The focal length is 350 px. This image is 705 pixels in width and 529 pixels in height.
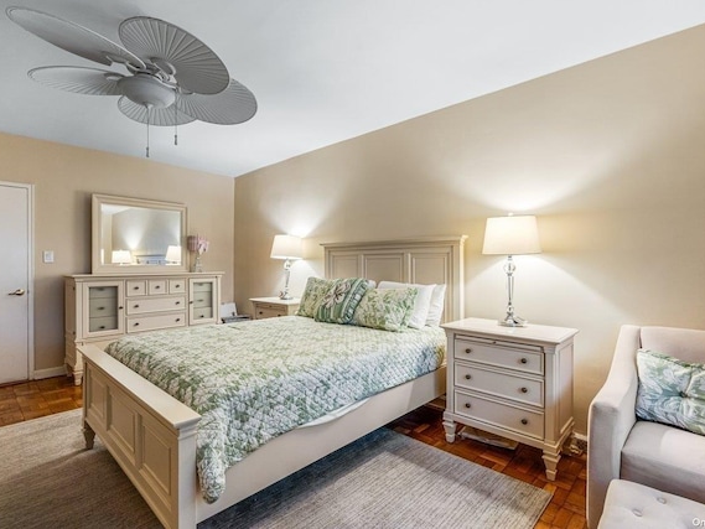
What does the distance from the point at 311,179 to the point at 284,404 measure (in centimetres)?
296

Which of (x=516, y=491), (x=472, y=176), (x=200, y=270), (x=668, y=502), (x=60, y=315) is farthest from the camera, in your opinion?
(x=200, y=270)

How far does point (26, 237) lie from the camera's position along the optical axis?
3692 mm

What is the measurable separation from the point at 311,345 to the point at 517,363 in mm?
1240

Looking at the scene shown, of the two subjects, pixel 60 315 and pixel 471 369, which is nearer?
pixel 471 369

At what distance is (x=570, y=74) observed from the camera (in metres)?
2.28

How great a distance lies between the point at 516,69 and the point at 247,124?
2.28 m

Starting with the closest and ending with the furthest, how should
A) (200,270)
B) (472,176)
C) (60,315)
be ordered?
(472,176) → (60,315) → (200,270)

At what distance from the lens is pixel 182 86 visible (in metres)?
1.85

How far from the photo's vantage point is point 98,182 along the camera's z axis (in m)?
4.09

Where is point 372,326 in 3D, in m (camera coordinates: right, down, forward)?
(0.15, 0.46, 2.65)

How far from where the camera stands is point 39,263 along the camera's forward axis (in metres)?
3.77

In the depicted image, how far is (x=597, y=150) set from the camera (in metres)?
2.18

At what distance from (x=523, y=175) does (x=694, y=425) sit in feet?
5.60

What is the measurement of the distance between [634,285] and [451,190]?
4.68 feet

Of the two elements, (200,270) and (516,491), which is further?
(200,270)

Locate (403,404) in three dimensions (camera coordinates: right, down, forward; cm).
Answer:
(34, 92, 232)

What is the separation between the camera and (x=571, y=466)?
205 centimetres

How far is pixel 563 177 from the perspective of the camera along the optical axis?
2.33 m

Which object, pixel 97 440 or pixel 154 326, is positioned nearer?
pixel 97 440

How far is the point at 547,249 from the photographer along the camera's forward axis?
7.93ft

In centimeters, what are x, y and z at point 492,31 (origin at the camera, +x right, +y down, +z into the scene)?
(79, -131, 195)

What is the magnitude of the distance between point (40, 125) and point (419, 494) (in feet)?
14.3
